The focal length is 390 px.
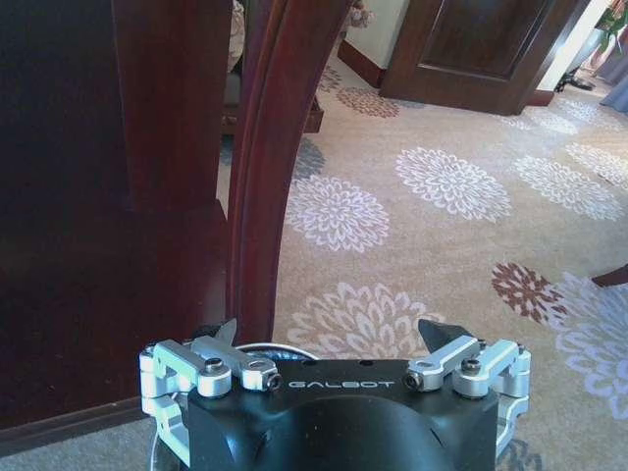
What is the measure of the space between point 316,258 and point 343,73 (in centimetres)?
141.5

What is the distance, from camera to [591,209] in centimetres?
149.3

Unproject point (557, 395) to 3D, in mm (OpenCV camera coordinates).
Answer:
(526, 335, 808)

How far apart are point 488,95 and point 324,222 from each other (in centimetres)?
147.2

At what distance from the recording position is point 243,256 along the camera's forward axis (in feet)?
1.656

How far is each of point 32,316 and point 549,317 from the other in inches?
44.13

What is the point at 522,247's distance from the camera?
1185 mm

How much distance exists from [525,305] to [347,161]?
69.6 centimetres

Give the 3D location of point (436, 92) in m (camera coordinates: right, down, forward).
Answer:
(0.628, -0.726, 1.905)

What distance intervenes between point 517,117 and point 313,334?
77.21 inches

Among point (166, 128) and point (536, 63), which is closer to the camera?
point (166, 128)

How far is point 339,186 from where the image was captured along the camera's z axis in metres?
1.194

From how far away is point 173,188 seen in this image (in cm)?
81.0

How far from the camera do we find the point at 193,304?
68.5cm

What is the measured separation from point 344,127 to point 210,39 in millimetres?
926

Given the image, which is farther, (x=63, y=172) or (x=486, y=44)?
(x=486, y=44)

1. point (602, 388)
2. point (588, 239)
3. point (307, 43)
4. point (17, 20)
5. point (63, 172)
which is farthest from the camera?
point (588, 239)

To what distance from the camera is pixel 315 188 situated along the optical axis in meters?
1.156

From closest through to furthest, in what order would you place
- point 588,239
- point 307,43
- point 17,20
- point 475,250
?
point 307,43, point 17,20, point 475,250, point 588,239

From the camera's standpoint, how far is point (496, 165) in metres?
1.580

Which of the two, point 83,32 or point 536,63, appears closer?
point 83,32

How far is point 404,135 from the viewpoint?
1585 millimetres

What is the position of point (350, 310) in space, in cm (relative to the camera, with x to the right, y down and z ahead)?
(9.0, 16.0, 85.1)
